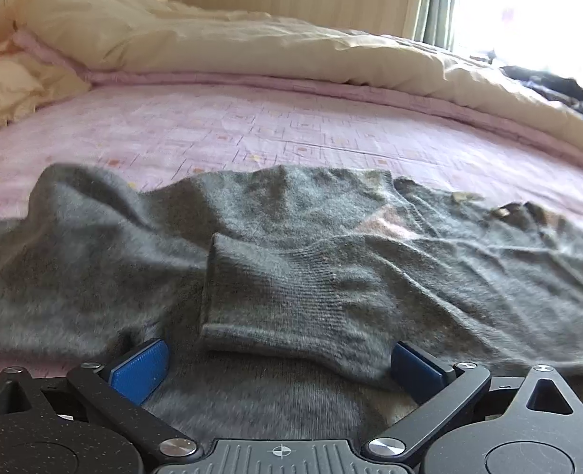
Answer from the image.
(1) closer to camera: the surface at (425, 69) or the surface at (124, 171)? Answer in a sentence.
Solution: Depth-wise, of the surface at (425, 69) and the surface at (124, 171), the nearer is the surface at (124, 171).
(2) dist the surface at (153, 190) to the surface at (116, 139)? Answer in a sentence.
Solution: From the surface at (153, 190) to the surface at (116, 139) it is 0.129 m.
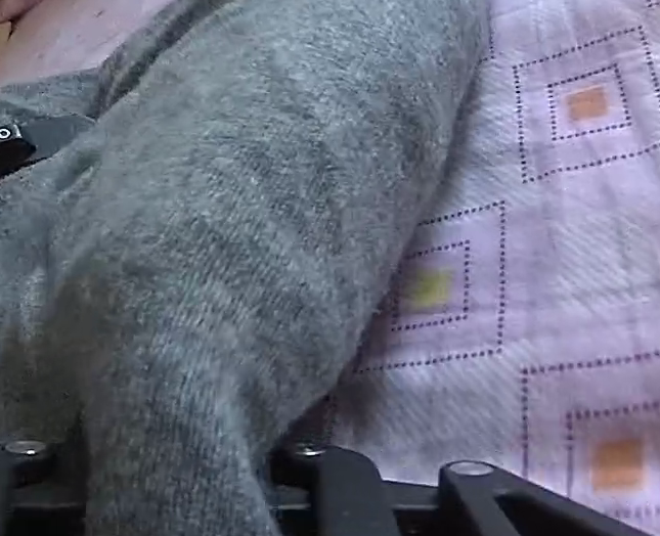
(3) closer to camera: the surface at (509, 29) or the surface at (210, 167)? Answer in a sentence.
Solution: Depth-wise, of the surface at (509, 29) and the surface at (210, 167), the nearer is the surface at (210, 167).
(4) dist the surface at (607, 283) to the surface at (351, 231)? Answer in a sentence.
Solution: From the surface at (607, 283) to the surface at (351, 231) it is 0.050 m.
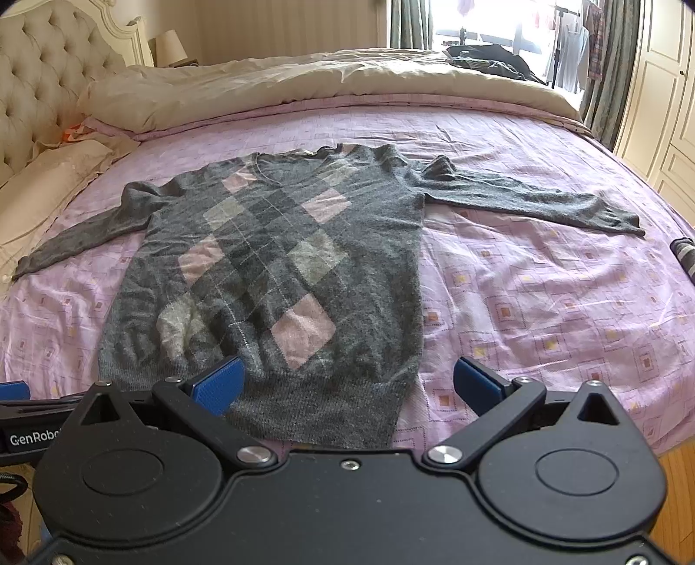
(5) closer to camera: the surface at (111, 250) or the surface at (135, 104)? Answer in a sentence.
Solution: Depth-wise, of the surface at (111, 250) and the surface at (135, 104), the nearer is the surface at (111, 250).
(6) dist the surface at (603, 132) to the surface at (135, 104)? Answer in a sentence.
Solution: From the surface at (603, 132) to the surface at (135, 104) it is 2.954 m.
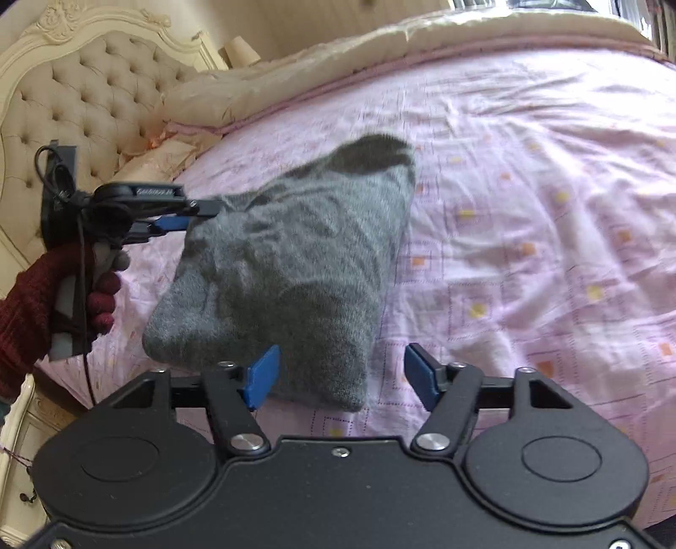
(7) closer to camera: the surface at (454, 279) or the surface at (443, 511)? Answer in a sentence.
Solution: Depth-wise, of the surface at (454, 279) and the surface at (443, 511), the nearer is the surface at (443, 511).
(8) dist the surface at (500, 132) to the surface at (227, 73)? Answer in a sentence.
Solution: From the surface at (500, 132) to the surface at (227, 73) it is 1.066 m.
